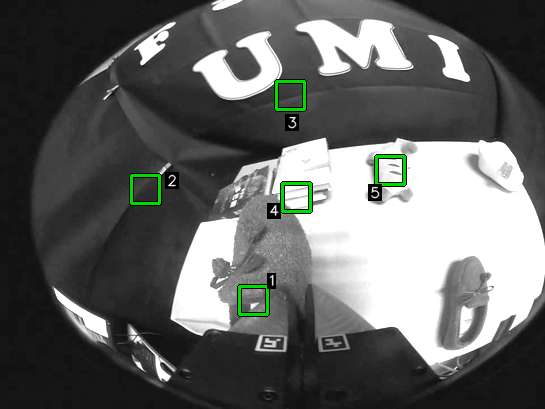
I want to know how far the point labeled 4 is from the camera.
0.499m.

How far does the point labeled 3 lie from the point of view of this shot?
0.584m.

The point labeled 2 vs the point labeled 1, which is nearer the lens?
The point labeled 1.

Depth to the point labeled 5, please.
0.407m.

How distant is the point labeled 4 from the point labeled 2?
0.874m.

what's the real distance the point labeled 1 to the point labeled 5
0.466m.

